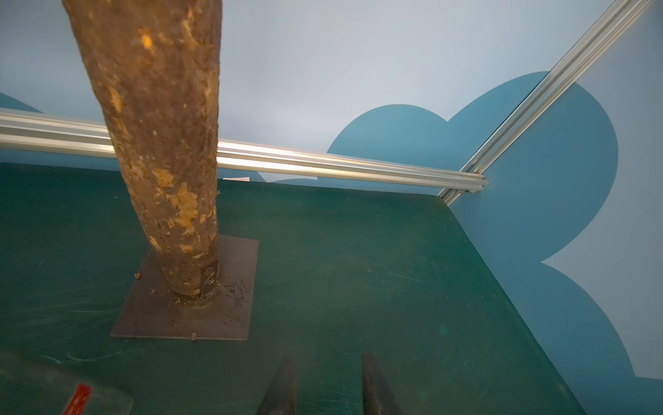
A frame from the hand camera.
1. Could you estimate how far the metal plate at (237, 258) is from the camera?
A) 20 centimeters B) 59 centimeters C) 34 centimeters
C
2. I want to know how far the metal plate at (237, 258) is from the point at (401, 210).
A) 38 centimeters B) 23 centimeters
A
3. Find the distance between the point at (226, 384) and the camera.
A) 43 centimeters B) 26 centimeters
B
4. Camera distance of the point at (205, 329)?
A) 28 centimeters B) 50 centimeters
A
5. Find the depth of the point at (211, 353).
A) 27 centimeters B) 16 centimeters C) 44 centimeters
A
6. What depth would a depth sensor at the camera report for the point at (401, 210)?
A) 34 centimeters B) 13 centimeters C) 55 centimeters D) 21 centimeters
C
